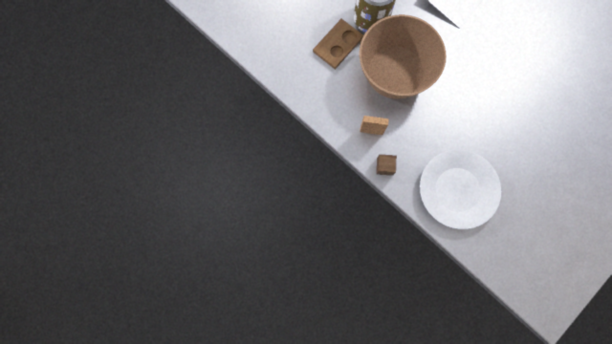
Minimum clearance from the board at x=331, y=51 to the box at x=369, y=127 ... 127 millimetres
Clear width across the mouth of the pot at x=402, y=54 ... 151 millimetres
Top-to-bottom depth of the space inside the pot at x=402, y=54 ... 76 millimetres
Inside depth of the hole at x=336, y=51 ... 8 millimetres
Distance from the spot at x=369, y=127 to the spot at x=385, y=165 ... 77 millimetres
